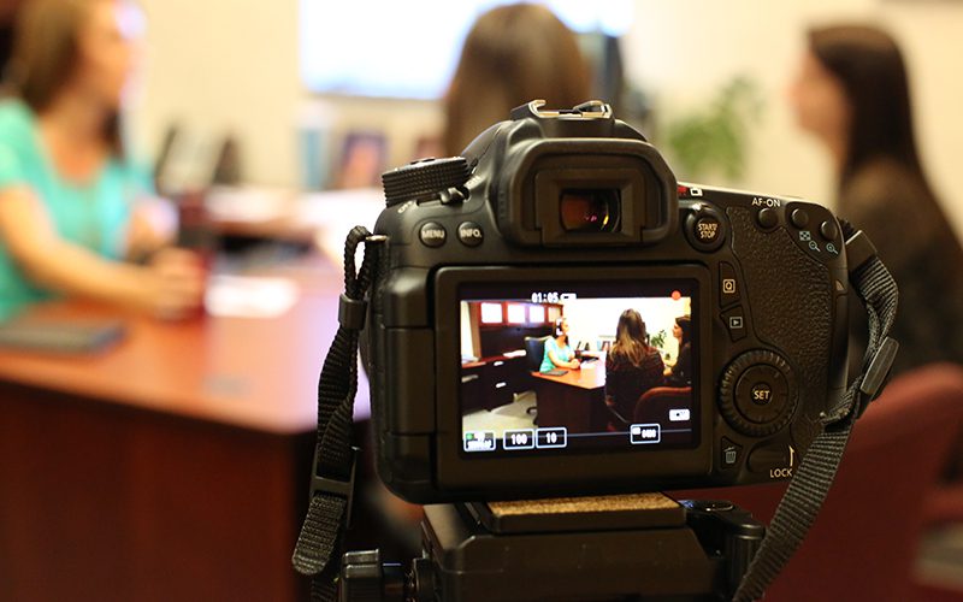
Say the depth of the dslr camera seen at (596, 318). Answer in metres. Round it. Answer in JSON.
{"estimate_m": 0.44}
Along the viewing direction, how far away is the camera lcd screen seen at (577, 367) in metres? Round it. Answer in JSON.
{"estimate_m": 0.44}
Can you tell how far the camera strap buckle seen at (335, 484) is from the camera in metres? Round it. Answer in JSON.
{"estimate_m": 0.45}
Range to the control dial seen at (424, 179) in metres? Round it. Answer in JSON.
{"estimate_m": 0.44}
